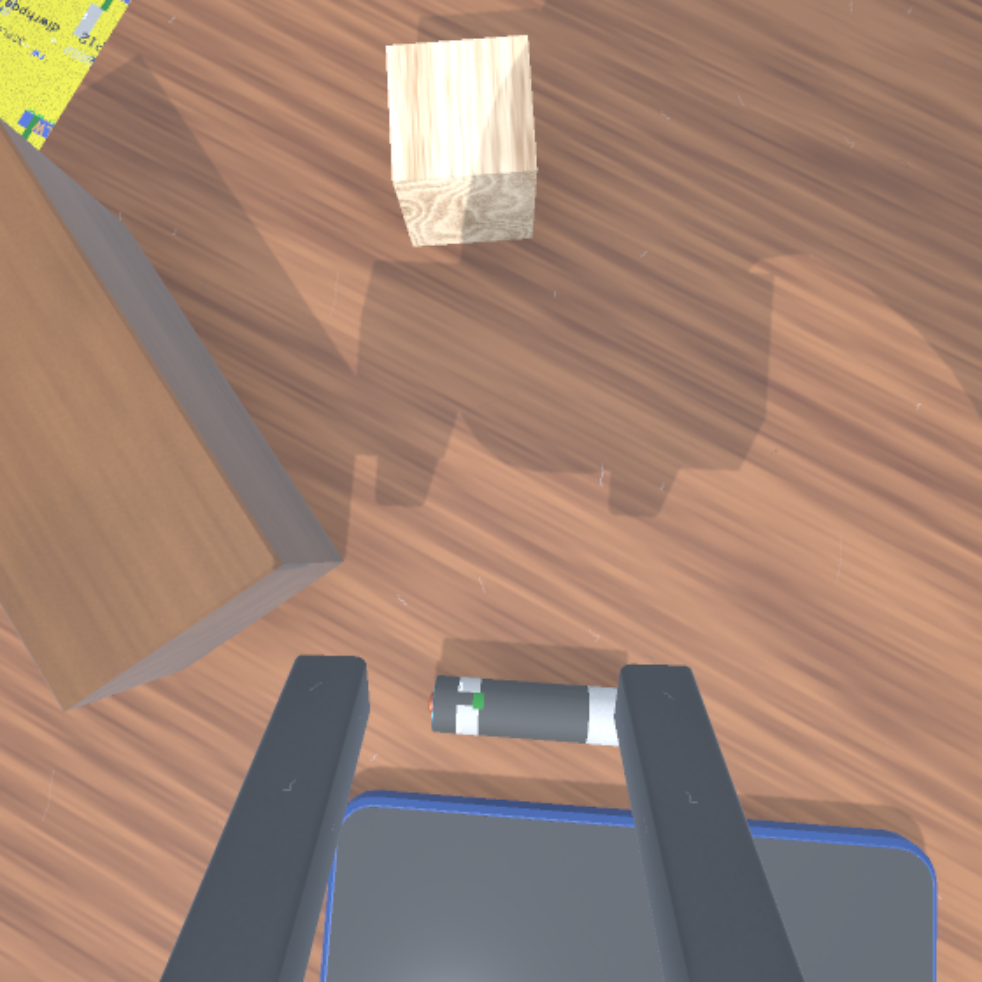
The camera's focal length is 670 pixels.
<question>Where's the battery relative to you, gripper frame, all three ways? Answer in a sentence.</question>
<answer>Move the gripper 0.3 inches right, 1.2 inches down and 1.0 inches forward.</answer>
<question>Based on the hand-eye camera, up or down to aim at the phone? Tell me briefly.</question>
<answer>Direction: down.</answer>
<question>Where does the block seen at <463, 139> sit relative to the end effector, in its frame, along all three axes? Reply in plain English.</question>
<answer>0.3 inches left, 3.9 inches up and 3.1 inches forward in the hand's frame.</answer>
